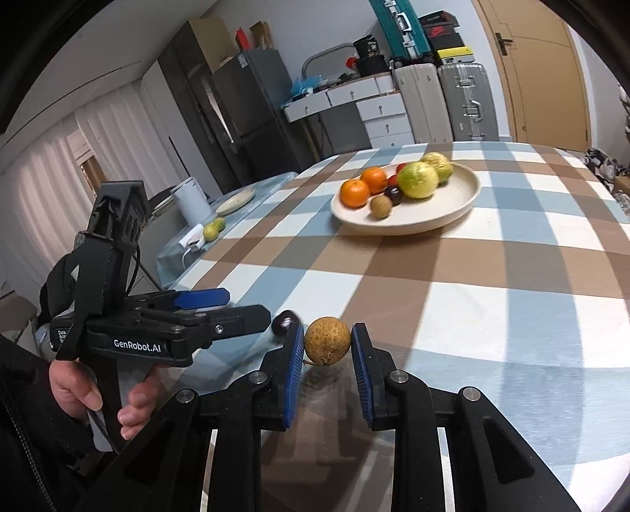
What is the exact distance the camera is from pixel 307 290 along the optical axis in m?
0.240

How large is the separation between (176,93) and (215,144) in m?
0.967

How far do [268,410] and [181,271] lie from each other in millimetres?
1034

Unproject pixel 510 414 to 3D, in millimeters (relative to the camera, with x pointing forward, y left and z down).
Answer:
(89, -106, 81)

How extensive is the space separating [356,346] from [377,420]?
0.133ft

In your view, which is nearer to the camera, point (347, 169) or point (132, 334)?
point (132, 334)

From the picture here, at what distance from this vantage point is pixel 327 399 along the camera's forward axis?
0.146 meters

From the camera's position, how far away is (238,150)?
226.7cm

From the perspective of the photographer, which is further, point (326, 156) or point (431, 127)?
point (326, 156)

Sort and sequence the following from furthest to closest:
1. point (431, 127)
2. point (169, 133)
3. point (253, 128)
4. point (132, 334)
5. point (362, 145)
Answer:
point (169, 133) > point (362, 145) > point (253, 128) > point (431, 127) > point (132, 334)

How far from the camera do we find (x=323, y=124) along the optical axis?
2.108 metres

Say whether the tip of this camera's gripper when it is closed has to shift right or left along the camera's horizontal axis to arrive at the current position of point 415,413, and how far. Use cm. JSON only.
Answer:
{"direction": "right", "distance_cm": 2.5}

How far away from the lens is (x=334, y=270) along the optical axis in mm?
248

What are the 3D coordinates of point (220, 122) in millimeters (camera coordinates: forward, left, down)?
(2073, 1153, -1637)

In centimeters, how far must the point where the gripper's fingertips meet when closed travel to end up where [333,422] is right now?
5.8

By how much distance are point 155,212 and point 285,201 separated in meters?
1.149

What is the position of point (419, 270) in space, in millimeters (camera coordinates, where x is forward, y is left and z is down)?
(205, -83, -2)

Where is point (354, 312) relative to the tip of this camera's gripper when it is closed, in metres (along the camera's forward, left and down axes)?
(0.068, -0.022, -0.004)

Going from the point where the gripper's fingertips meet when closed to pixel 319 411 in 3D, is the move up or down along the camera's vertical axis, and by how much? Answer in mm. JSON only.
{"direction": "down", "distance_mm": 55}

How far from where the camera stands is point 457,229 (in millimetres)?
227

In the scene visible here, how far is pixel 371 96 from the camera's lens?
1410 millimetres

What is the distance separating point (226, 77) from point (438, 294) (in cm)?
254.1

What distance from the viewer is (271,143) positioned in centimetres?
200.0

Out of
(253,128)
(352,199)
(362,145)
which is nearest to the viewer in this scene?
(352,199)

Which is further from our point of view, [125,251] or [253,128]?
[253,128]

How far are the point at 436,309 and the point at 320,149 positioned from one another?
2.352m

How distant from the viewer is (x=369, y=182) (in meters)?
0.330
